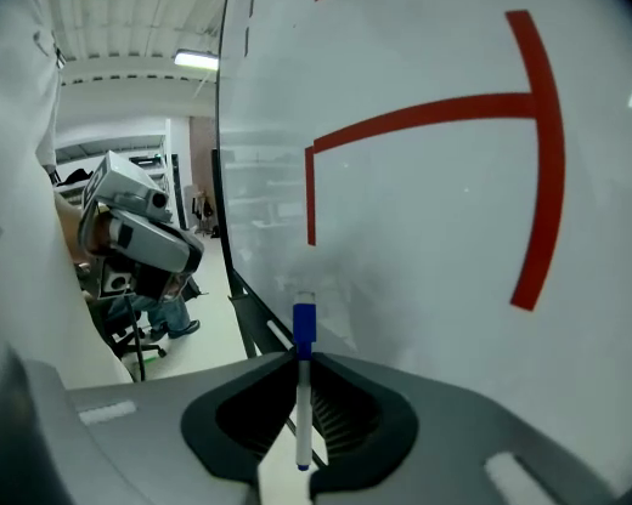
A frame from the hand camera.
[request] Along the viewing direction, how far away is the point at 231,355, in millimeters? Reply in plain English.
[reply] Measured from the camera, the point at 231,355 is 1053 millimeters away.
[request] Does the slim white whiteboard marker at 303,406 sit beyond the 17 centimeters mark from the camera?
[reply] no
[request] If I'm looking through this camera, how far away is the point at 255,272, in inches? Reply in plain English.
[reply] The point at 255,272 appears at a camera distance of 12.1 inches.
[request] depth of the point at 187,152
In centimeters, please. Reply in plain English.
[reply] The distance from the camera to the point at 187,152 is 424.4 centimeters.
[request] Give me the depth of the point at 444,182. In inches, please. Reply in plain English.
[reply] Looking through the camera, the point at 444,182 is about 2.7 inches away.
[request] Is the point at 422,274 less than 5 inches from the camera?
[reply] yes
